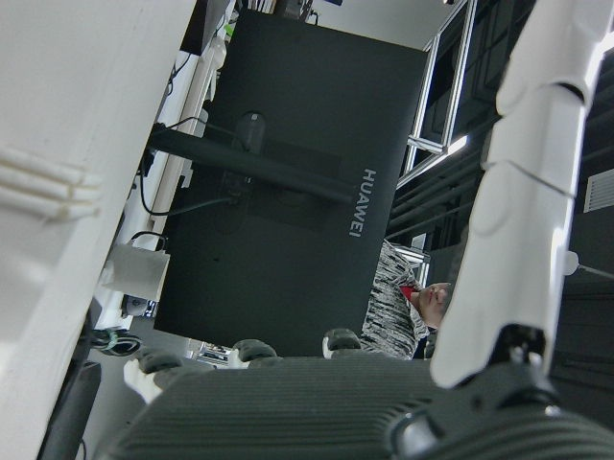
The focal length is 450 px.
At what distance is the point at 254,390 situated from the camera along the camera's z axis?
0.100m

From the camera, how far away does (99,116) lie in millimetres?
328

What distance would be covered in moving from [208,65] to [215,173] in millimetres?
445

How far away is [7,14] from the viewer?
0.641 feet

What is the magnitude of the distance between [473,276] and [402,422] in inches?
1.42

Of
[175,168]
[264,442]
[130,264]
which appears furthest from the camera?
[175,168]

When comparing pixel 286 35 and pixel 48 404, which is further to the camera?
pixel 286 35

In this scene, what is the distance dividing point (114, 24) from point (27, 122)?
0.374ft

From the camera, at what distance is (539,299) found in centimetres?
9.2

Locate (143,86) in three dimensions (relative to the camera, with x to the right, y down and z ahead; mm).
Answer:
(-150, -134, 405)

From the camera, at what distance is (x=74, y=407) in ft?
1.878

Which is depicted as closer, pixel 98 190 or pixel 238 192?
pixel 98 190

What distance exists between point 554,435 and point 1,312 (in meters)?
0.296

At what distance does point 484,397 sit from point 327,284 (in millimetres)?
601

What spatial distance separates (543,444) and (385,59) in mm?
714

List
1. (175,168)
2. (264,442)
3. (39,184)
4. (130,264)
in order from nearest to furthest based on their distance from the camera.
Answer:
(264,442) < (39,184) < (130,264) < (175,168)

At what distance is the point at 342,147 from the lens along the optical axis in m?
0.695

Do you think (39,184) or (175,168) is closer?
(39,184)

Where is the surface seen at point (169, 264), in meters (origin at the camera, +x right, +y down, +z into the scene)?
(-0.215, 0.048, 0.689)

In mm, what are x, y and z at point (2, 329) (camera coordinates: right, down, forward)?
(-188, 59, 272)

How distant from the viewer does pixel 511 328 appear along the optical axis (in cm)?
9.1

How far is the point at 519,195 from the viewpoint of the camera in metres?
0.107

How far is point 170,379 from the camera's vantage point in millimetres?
194
